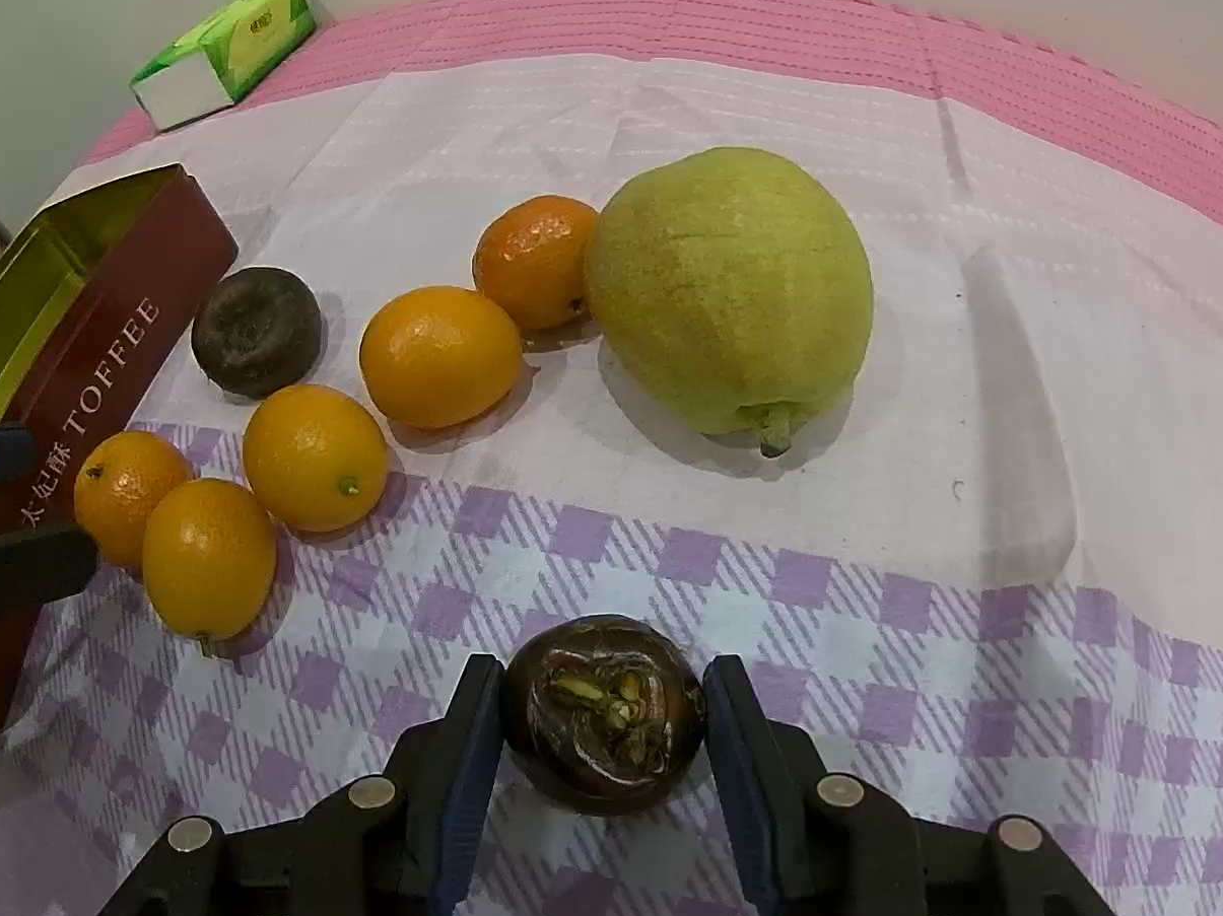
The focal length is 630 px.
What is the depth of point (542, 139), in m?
0.222
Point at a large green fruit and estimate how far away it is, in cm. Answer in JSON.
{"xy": [727, 276], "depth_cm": 10.8}
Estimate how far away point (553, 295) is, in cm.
15.4
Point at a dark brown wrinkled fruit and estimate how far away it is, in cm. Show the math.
Pixel: (603, 697)
Opposite edges: (515, 760), (691, 672)
Size in the image = √((691 − 515)² + (760 − 672)²) = 197 px
Actual size ≈ 3.6 cm
Depth = focal length × actual size / size in the image = 630 × 3.6 / 197 = 11.5 cm
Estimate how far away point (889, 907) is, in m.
0.054
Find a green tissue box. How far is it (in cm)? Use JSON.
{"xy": [208, 70], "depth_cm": 28.8}
